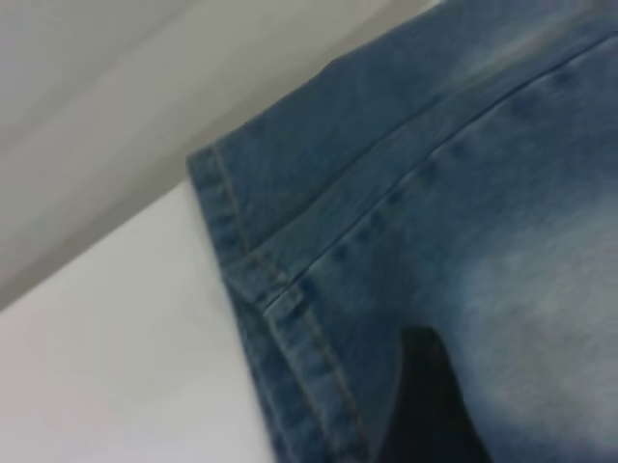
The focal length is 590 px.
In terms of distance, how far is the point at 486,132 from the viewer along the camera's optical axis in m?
0.272

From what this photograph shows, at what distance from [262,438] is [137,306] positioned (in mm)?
89

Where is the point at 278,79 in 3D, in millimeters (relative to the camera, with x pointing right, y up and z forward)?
(-19, 85, 317)

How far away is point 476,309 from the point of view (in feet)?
0.842

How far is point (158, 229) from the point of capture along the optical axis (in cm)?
30.3

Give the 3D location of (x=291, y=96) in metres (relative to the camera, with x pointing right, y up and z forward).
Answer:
(-0.012, 0.071, 0.299)

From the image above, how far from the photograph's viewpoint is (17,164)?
1.049 ft

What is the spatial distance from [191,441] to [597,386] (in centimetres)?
17.7

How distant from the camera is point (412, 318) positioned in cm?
26.3

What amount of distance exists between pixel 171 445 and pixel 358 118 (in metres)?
0.179

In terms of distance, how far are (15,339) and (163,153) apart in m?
0.120

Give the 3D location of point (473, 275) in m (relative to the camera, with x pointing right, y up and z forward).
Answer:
(0.070, -0.016, 0.260)

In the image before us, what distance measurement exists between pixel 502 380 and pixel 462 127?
11.5cm

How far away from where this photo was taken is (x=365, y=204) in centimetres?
28.1

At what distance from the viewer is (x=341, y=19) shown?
0.319 m

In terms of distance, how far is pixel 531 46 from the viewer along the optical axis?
0.927ft

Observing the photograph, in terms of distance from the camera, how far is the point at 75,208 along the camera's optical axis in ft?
1.039

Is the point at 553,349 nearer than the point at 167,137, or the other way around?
the point at 553,349

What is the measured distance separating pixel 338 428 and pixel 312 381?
23 millimetres
